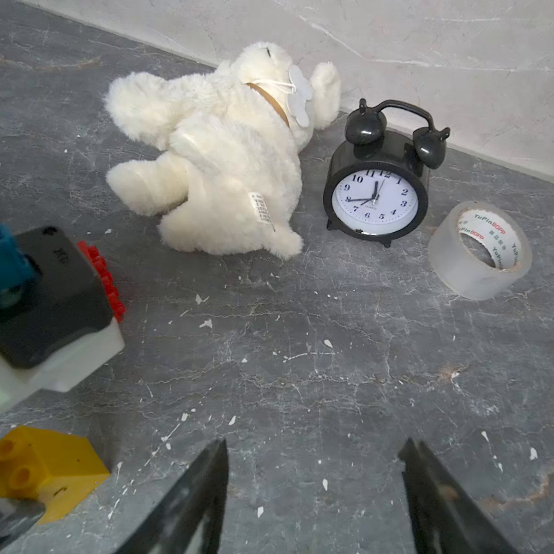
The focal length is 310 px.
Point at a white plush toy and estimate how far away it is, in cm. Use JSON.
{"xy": [231, 122], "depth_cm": 22.4}
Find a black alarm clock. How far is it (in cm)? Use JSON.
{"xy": [382, 164], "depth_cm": 26.5}
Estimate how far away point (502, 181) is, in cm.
45.4
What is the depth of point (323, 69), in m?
0.357
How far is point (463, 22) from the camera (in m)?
0.374
